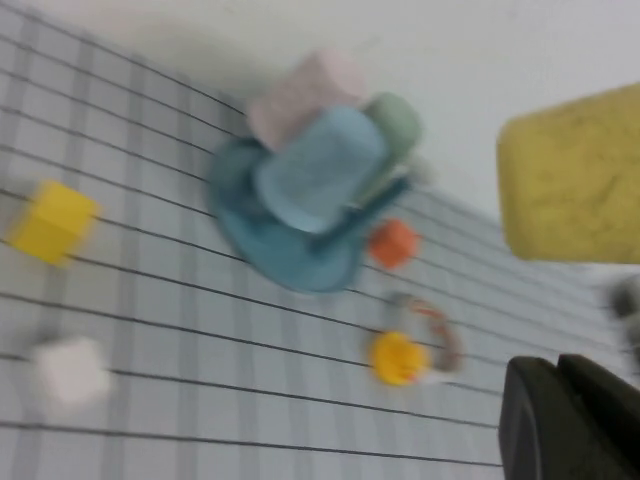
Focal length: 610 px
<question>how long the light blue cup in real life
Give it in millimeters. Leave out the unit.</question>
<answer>101</answer>
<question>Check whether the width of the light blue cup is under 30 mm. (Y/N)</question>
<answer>N</answer>
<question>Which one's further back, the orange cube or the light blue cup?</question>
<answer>orange cube</answer>
